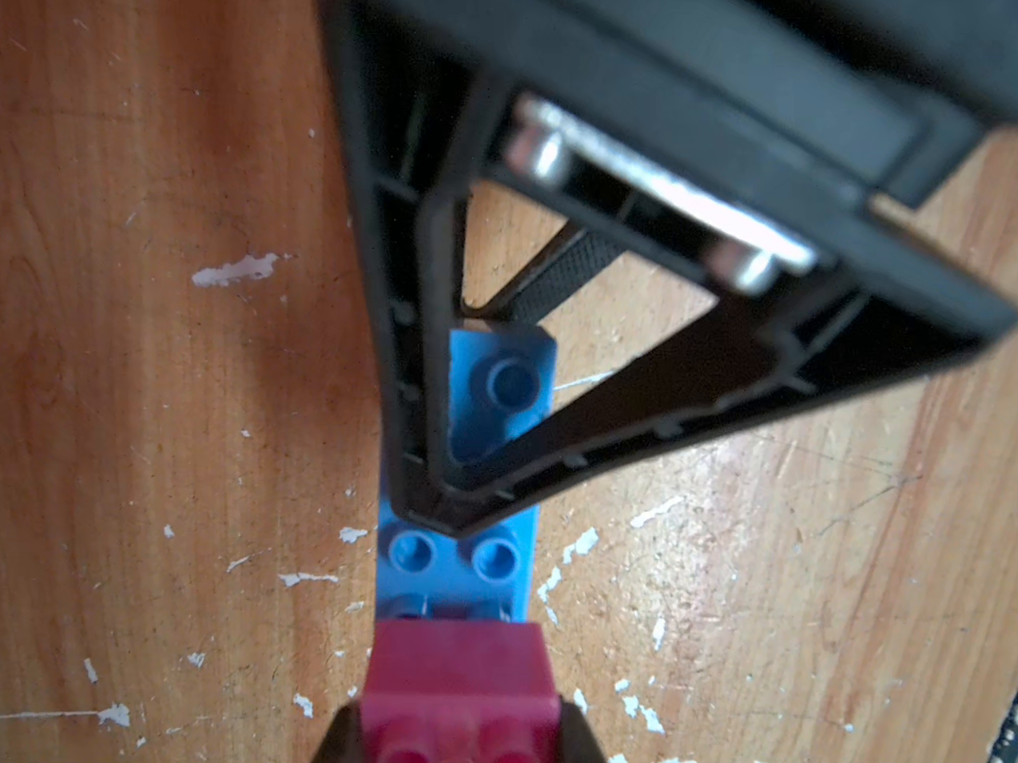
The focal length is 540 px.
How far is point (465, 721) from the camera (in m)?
0.083
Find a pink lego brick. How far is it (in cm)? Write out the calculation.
Position in the image: (460, 700)
Endpoints: (365, 744), (554, 749)
Size in the image = √((554 - 365)² + (749 - 744)²) = 189 px
Actual size ≈ 3.0 cm
Distance from the camera = focal length · actual size / size in the image = 540 · 3.0 / 189 = 8.6 cm
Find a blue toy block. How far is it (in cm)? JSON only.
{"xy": [444, 577], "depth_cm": 10.3}
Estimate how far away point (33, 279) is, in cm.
17.3
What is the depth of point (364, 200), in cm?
5.4
